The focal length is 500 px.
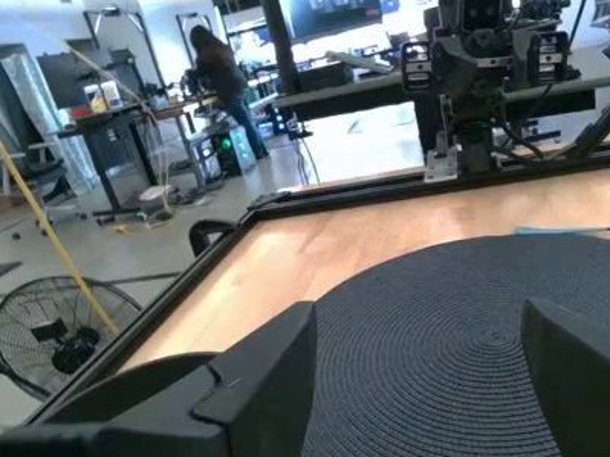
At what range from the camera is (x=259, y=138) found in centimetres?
525.1

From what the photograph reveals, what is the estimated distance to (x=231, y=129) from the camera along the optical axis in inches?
203.78

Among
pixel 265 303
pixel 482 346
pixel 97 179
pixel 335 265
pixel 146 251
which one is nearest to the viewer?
pixel 482 346

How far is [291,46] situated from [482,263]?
0.83 metres

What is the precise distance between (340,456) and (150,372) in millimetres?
133

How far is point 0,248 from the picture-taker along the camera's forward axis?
5.01 metres

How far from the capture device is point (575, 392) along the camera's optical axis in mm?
77

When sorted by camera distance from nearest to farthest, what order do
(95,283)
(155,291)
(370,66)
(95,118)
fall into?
(370,66) < (95,283) < (155,291) < (95,118)

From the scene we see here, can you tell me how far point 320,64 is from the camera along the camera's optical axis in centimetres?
122.9

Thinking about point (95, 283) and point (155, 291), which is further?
point (155, 291)

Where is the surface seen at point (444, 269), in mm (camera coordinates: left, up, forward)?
(-144, -42, 496)

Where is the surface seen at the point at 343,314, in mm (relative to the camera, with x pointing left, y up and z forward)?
(-38, -81, 469)

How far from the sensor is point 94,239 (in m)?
4.49

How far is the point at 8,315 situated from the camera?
1.76 meters

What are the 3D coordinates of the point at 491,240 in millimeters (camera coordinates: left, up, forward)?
(-206, -13, 525)

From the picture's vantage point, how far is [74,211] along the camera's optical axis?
535.8 cm

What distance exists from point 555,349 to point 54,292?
1.85 meters

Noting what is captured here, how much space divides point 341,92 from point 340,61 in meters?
0.10

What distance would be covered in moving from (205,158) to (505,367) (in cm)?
499.2

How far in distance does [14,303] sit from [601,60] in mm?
1858

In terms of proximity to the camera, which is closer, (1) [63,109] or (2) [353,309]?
(2) [353,309]

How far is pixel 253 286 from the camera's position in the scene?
596mm
